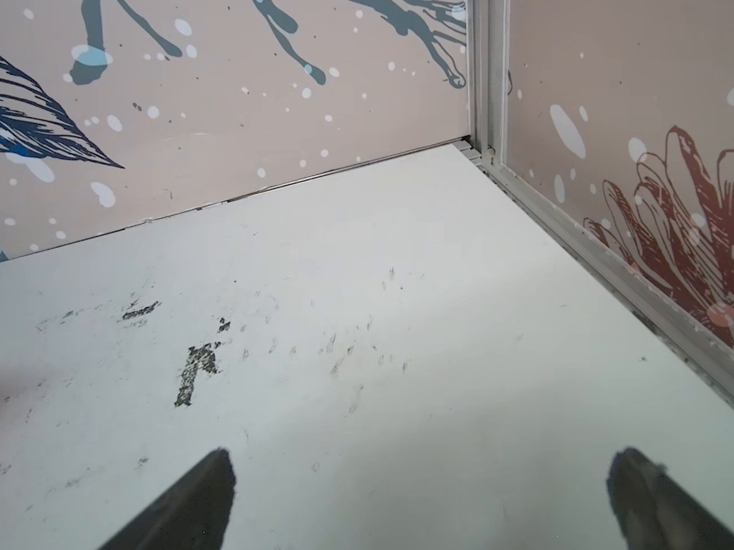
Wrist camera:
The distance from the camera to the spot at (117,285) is 37.0 centimeters.
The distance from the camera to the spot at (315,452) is 21.9 centimeters.
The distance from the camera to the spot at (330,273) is 32.6 centimeters.
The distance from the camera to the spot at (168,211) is 48.8 centimeters.
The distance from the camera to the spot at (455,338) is 25.2 centimeters.
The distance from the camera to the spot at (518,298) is 26.5 centimeters.
